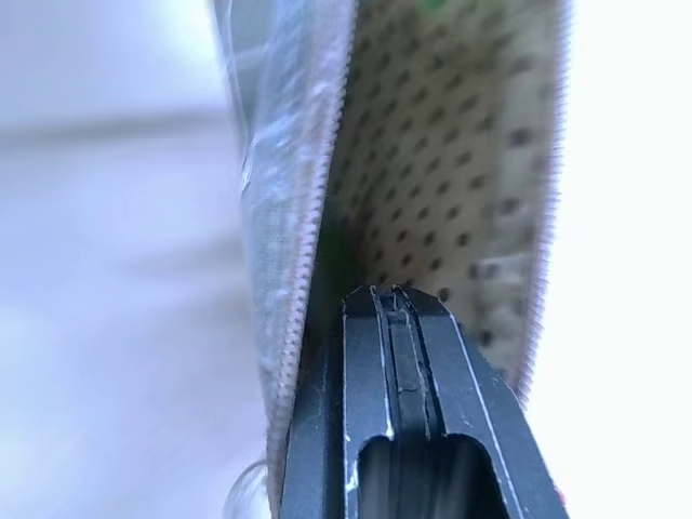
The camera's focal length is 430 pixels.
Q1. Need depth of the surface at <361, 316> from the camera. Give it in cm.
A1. 7.5 centimetres.

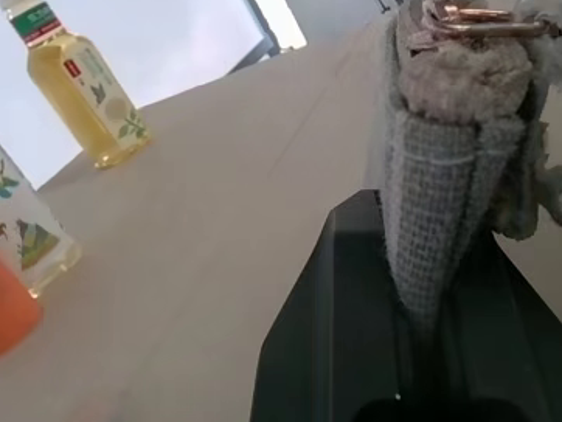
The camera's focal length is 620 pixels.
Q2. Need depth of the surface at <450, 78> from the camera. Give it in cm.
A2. 6.1 centimetres.

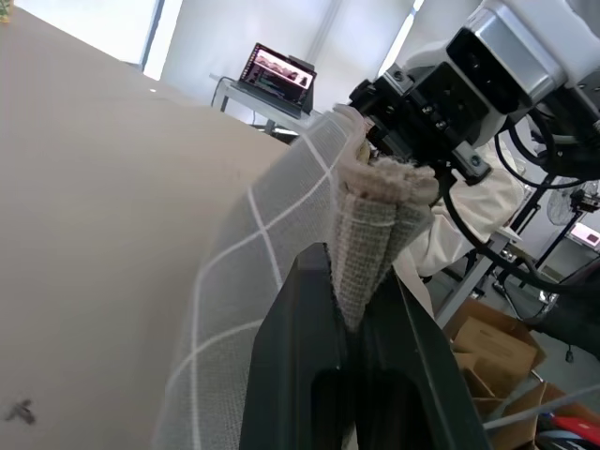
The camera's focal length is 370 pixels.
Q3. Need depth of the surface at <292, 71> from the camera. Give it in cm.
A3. 153.9 centimetres.

